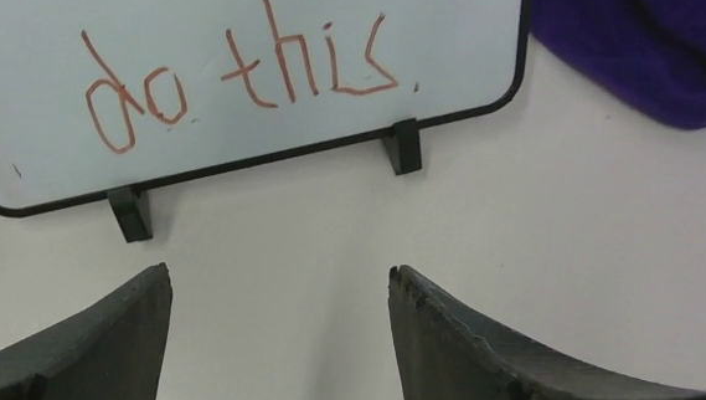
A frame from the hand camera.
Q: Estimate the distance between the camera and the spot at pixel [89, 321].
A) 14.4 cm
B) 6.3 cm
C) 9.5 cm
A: C) 9.5 cm
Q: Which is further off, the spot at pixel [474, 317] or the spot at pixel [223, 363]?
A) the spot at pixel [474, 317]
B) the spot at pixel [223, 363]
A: B) the spot at pixel [223, 363]
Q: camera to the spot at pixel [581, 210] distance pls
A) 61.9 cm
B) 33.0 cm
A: B) 33.0 cm
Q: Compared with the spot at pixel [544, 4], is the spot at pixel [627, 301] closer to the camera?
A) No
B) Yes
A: B) Yes
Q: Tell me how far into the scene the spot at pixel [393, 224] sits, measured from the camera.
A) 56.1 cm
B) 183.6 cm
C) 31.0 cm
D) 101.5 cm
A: C) 31.0 cm
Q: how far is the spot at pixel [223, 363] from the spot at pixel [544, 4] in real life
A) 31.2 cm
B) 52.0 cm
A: A) 31.2 cm
